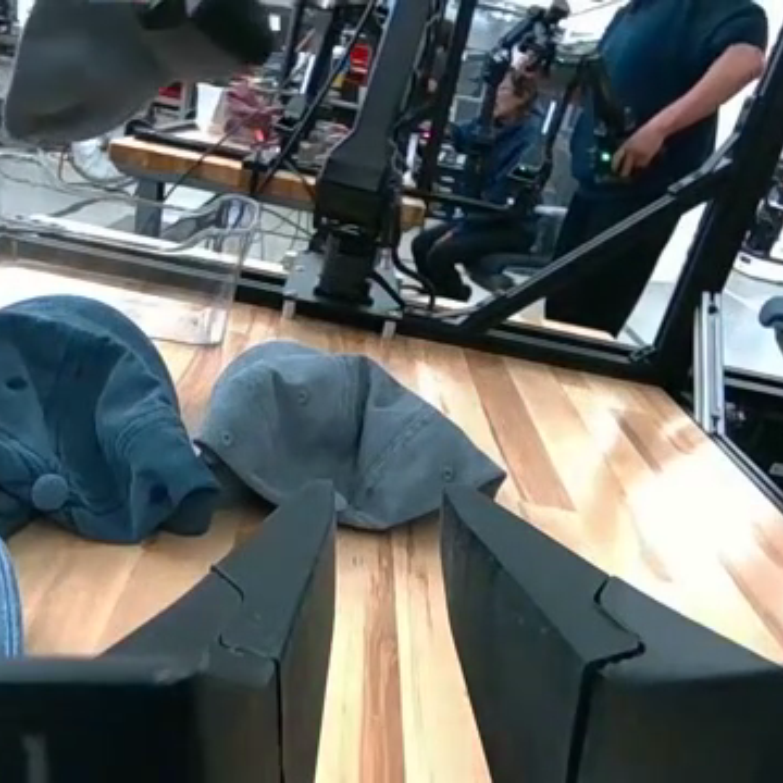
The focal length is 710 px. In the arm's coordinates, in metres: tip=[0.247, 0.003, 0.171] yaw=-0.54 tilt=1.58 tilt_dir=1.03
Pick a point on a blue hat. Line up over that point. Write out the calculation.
Blue hat: pixel (11, 427)
Where the gripper would land: below the image
Offset right in the image ≈ -0.157 m
Offset up in the image ≈ 0.230 m
Image right, in the arm's axes = (cos(yaw), sin(yaw)) = (cos(-0.54), sin(-0.54)) = (0.858, -0.514)
Image up, in the arm's axes = (-sin(yaw), cos(yaw)) = (0.514, 0.858)
Move = offset right * image right + offset up * image up = -0.157 * (0.858, -0.514) + 0.230 * (0.514, 0.858) = (-0.016, 0.278) m
Goal = tip + move = (0.247, 0.003) + (-0.016, 0.278) = (0.231, 0.281) m
Distance to move = sqrt((-0.016)^2 + 0.278^2) = 0.278 m
Already lined up (within 0.02 m)? 0.278 >= 0.02, so no
